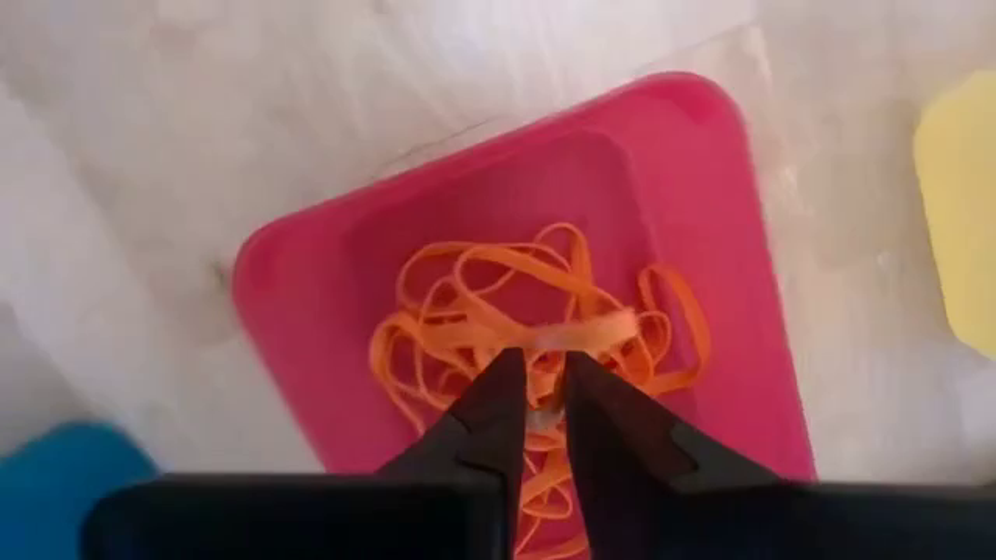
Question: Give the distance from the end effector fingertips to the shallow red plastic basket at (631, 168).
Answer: 10.1 cm

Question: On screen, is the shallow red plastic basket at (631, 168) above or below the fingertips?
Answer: above

